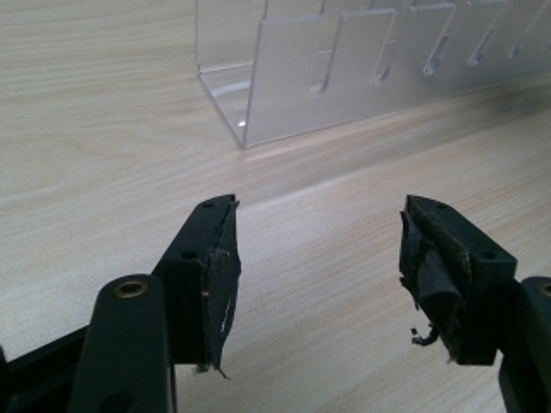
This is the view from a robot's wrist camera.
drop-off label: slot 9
Depth of pixel column 47, row 288 from the viewer? A rough figure will do.
Answer:
14 centimetres
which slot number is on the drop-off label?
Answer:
the label says slot 9.
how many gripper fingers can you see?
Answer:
there are two gripper fingers.
What distance separates the rack near column 407, row 59 from the camera? A rough figure will do.
Answer:
19 centimetres
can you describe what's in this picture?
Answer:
a black gripper with worn, ragged padding on its fingers is open over a pale wood-grain surface. beyond it there's a clear plastic rack with slots cut into its side. nothing is being held right now.
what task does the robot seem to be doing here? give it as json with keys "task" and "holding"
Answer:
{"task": "unclear, the open gripper is over the table near a slotted clear plastic holder", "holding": null}
